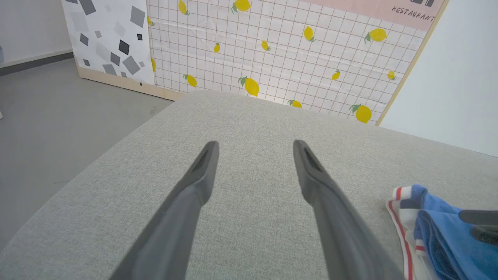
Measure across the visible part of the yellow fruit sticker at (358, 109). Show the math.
Real size: about 11.6 cm
Endpoints: (353, 104), (369, 120)
Apparent size = sqrt((369 - 353)^2 + (120 - 104)^2) = 23 px
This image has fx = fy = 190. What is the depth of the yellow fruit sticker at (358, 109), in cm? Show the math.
Depth = focal length * real size / apparent size = 190 * 11.6 / 23 = 95.8 cm
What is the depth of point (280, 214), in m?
0.220
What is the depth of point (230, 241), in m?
0.193
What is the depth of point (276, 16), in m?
0.808
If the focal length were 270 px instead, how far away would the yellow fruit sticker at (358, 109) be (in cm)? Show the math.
Depth = focal length * real size / apparent size = 270 * 11.6 / 23 = 136.2 cm
